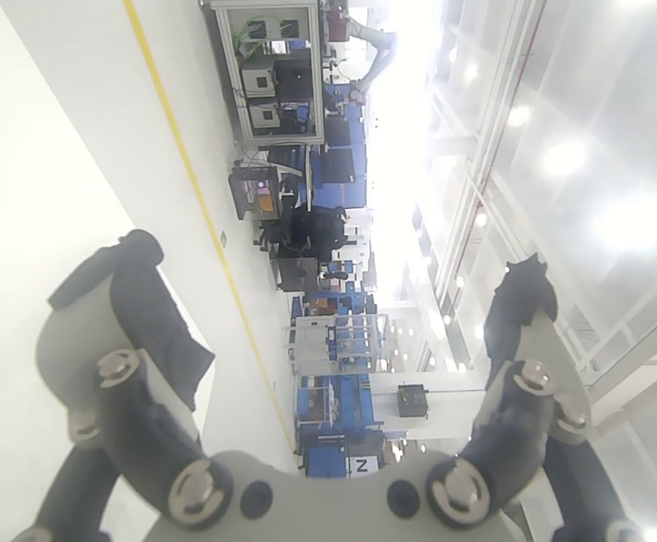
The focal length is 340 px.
camera distance: the spot at <610, 269> less than the spot at <652, 152>? (Y/N)

N

Please report the distance between the lens and the spot at <376, 379>. Report lengths in meters. Tell me briefly.

It's 7.06 metres away.

Is the spot at <103, 136> out past 1 metre from the camera? (Y/N)

Y

please estimate depth for the spot at <430, 144>
Report lengths in meters. Tell me briefly.

The camera is 6.44 metres from the spot at <430, 144>.

Quick one: depth of the spot at <475, 64>, in meters? Tell me briefly.

That's 6.02 metres.

Tell me the distance from the camera to the spot at <521, 191>. Report lengths in meters. Tell me briefly.

About 6.21 metres from the camera.

Can you estimate how far the spot at <610, 269> is from the spot at <103, 136>, in meters? Tell me briefly.

It's about 6.14 metres.

How far is the spot at <376, 379> away from the spot at <475, 64>, in meters? Tell me briefly.

About 6.33 metres, straight-line.

